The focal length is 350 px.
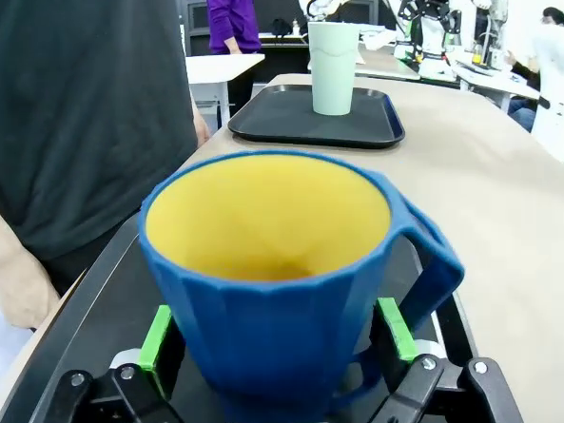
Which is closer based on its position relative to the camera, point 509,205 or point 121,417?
point 121,417

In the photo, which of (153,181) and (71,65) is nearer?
(71,65)

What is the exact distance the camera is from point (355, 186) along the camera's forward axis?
0.11 metres

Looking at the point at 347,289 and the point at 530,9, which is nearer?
the point at 347,289

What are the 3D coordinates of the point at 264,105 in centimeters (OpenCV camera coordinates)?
(-3.1, -19.5, 61.0)

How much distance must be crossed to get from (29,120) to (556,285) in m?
0.50

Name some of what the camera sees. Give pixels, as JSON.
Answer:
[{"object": "mug", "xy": [278, 267]}]

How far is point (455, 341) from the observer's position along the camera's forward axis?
0.18 metres

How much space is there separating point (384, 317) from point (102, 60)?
0.35m

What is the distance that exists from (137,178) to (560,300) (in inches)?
17.73

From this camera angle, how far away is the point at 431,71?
1.68m

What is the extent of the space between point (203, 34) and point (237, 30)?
2581 mm

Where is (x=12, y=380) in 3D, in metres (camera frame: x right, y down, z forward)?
(-0.167, 0.105, 0.147)

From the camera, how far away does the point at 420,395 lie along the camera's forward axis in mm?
77

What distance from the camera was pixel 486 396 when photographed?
0.07m

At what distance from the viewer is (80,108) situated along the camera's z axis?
0.30m

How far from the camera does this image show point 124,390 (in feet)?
0.27

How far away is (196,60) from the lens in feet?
4.27
